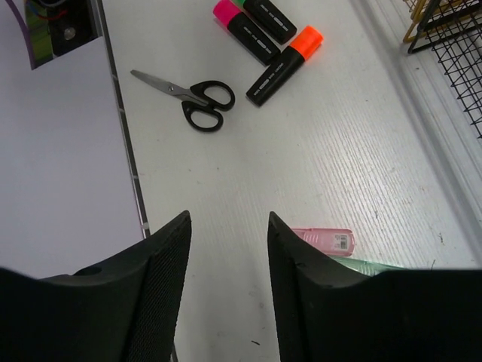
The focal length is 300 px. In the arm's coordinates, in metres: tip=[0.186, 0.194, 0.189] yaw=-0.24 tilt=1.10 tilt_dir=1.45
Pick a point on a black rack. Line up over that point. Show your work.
Black rack: at (449, 29)
Where the gripper would land: (272, 233)
Error right in the picture ≈ 0.188 m
Error up in the picture ≈ 0.204 m
Picture right, in the arm's axes = (cos(yaw), sin(yaw)) = (cos(-0.24), sin(-0.24)) = (0.971, -0.238)
Picture up, in the arm's axes = (-sin(yaw), cos(yaw)) = (0.238, 0.971)
Move = error right × picture right + error up × picture up = 0.188 × (0.971, -0.238) + 0.204 × (0.238, 0.971) = (0.231, 0.153) m
Target = tip + move = (0.186, 0.194) + (0.231, 0.153) = (0.417, 0.347) m
Length of the move = √(0.231² + 0.153²) = 0.277 m
Lined up to begin with (within 0.02 m)? 0.277 ≥ 0.02, so no
